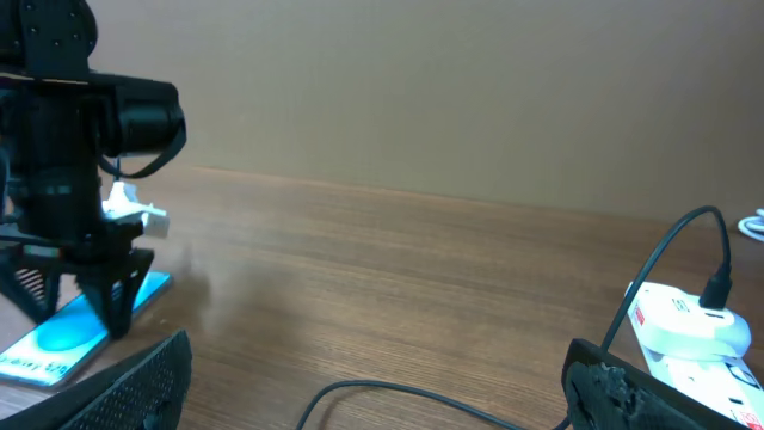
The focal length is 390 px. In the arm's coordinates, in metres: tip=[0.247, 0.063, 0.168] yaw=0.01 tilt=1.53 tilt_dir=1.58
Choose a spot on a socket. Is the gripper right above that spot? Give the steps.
Socket: pixel (685, 341)
Spot straight below the gripper: below the image
Offset right in the image: about 0.229 m
Offset up in the image: about 0.145 m
Image right, in the arm's axes = (cos(yaw), sin(yaw)) = (cos(0.01), sin(0.01)) = (1.000, 0.010)
Image up, in the arm's axes = (-sin(yaw), cos(yaw)) = (-0.010, 1.000)
Move = offset right * image right + offset up * image up = 0.229 * (1.000, 0.010) + 0.145 * (-0.010, 1.000) = (0.228, 0.147) m
Target = tip + move = (0.247, 0.063) + (0.228, 0.147) = (0.475, 0.210) m
Length of the move = sqrt(0.228^2 + 0.147^2) = 0.271 m
Lined up (within 0.02 m)? 0.271 >= 0.02, so no
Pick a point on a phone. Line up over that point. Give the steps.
Phone: pixel (60, 341)
Spot straight below the gripper: below the image
Offset right in the image: about -0.268 m
Offset up in the image: about 0.173 m
Image right, in the arm's axes = (cos(yaw), sin(yaw)) = (cos(0.01), sin(0.01)) = (1.000, 0.010)
Image up, in the arm's axes = (-sin(yaw), cos(yaw)) = (-0.010, 1.000)
Move = offset right * image right + offset up * image up = -0.268 * (1.000, 0.010) + 0.173 * (-0.010, 1.000) = (-0.270, 0.170) m
Target = tip + move = (0.247, 0.063) + (-0.270, 0.170) = (-0.023, 0.233) m
Length of the move = sqrt((-0.270)^2 + 0.170^2) = 0.319 m
Lined up before moving (within 0.02 m)? 0.319 >= 0.02, so no
